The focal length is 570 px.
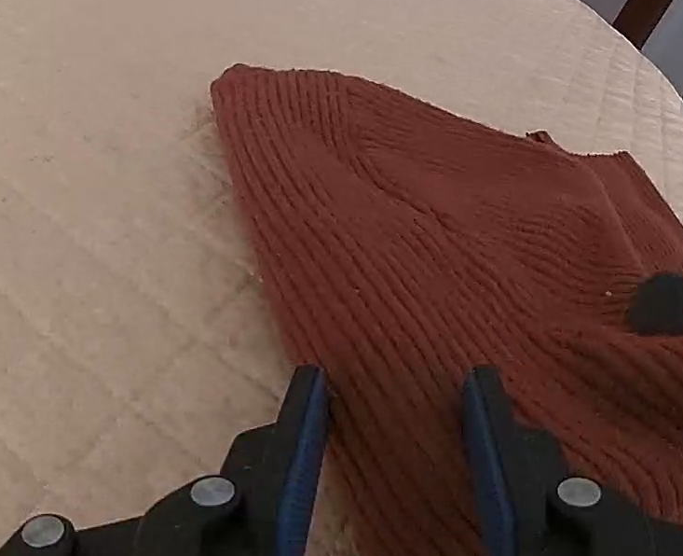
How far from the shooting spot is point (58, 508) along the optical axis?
0.400 feet

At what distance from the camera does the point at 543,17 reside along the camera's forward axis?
1.881 feet

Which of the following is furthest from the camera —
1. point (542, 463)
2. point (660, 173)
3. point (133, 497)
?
point (660, 173)

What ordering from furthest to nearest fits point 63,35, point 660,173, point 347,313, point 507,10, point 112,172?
point 507,10, point 660,173, point 63,35, point 112,172, point 347,313

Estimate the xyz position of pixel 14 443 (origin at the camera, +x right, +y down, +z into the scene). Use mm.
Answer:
(-84, 44, 127)

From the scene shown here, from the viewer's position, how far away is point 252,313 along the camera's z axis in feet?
0.605

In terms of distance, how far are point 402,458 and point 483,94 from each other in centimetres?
30.0

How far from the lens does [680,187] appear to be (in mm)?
411

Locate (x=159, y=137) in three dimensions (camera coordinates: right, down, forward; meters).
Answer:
(-0.075, -0.056, 0.222)

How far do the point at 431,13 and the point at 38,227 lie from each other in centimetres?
38.0

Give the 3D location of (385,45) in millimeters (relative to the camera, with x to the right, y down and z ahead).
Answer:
(28, -155, 362)

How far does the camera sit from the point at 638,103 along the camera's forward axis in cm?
51.3

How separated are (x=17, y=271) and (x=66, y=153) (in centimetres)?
5.9

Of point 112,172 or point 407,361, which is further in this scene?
point 112,172

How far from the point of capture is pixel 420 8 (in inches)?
17.30

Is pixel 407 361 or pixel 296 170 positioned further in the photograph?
pixel 296 170

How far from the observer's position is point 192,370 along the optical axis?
16.3 cm

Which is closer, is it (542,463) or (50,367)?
(542,463)

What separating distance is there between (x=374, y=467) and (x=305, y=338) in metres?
0.042

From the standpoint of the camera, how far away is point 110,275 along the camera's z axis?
0.172 m

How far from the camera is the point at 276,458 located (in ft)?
0.314

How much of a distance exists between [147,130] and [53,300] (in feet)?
0.304

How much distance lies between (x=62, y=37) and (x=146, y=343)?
0.174m
